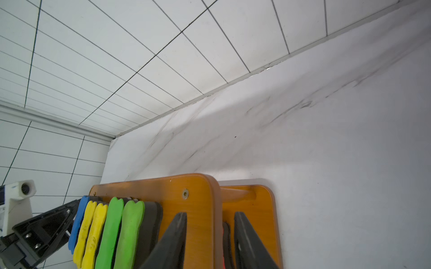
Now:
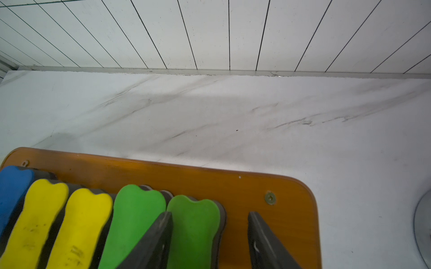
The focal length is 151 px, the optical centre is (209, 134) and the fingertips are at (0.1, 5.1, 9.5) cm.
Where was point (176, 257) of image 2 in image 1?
[122, 242]
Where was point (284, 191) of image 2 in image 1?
[193, 187]
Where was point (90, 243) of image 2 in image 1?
[98, 234]
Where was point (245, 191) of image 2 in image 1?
[172, 191]
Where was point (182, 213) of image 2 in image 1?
[129, 212]
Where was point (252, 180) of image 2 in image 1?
[176, 182]
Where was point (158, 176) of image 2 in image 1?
[135, 189]
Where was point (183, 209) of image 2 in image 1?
[129, 209]
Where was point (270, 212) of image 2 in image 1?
[184, 206]
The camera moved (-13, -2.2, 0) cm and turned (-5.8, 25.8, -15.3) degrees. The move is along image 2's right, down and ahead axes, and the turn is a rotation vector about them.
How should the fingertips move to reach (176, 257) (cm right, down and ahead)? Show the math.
Same point in image 1: (122, 242)
Lens distortion: small
With the camera's turn undone = (122, 242) rotated by (5.8, -25.8, 15.3) degrees = (-43, 224)
Parallax in x = -43 − 176 = -219 px
Pixels from centre = -43 − 209 = -252 px
Depth = (focal length × move right − pixels from centre × move ahead) ÷ parallax = (151 × (-13) − (-252) × 0) ÷ (-219) = (-1963 − 0) ÷ (-219) = -1963 ÷ (-219) = 9.0 cm
Right of the camera ≈ -2.0 cm
Down from the camera ≈ 6.8 cm
Offset = (right, down, depth) − fingertips = (-2.0, 6.8, 9.0) − (0.1, 5.1, 9.5) = (-2.1, 1.7, -0.5) cm
Between the fingers? maybe
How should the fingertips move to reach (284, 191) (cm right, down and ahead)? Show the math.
Same point in image 1: (193, 187)
Lens distortion: small
With the camera's turn undone = (193, 187) rotated by (5.8, -25.8, 15.3) degrees = (103, 162)
Parallax in x = 103 − 284 = -181 px
Pixels from centre = 103 − 209 = -106 px
Depth = (focal length × move right − pixels from centre × move ahead) ÷ parallax = (151 × (-13) − (-106) × 0) ÷ (-181) = (-1963 − 0) ÷ (-181) = -1963 ÷ (-181) = 10.8 cm
Right of the camera ≈ 5.4 cm
Down from the camera ≈ 3.8 cm
Offset = (right, down, depth) − fingertips = (5.4, 3.8, 10.8) − (0.1, 5.1, 9.5) = (5.3, -1.3, 1.3) cm
Between the fingers? no
